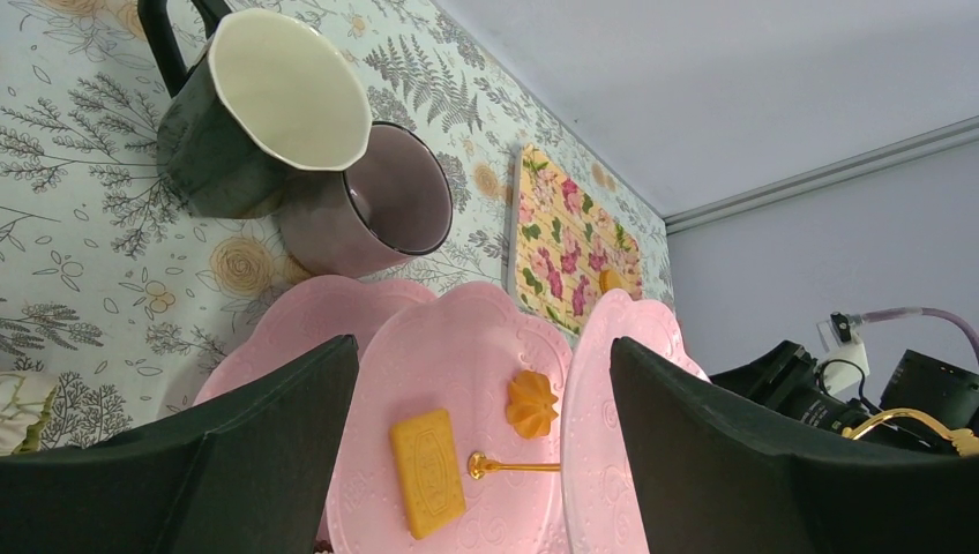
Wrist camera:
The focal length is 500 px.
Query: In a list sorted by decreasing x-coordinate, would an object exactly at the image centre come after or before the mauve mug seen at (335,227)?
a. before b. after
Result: a
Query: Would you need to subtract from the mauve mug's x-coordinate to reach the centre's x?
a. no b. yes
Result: a
